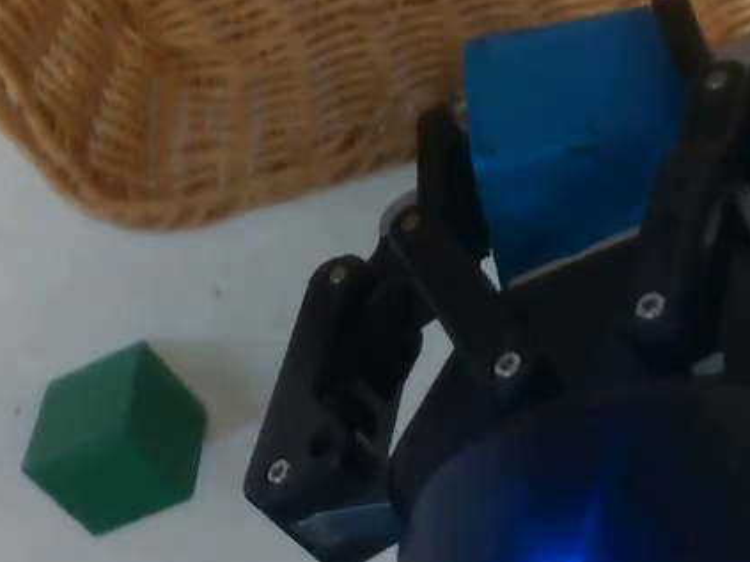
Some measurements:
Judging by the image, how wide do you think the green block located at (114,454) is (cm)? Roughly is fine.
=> roughly 7 centimeters
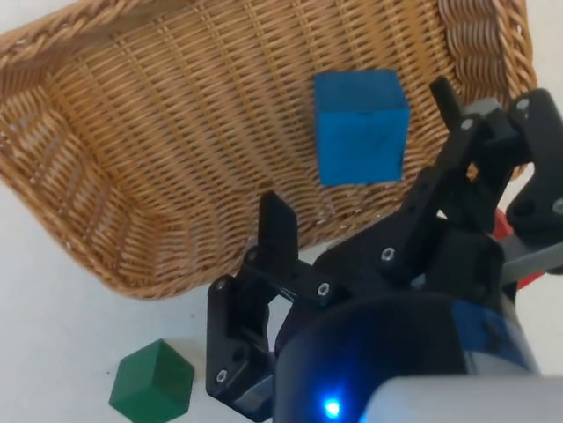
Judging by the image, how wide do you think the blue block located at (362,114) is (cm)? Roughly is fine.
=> roughly 5 centimeters
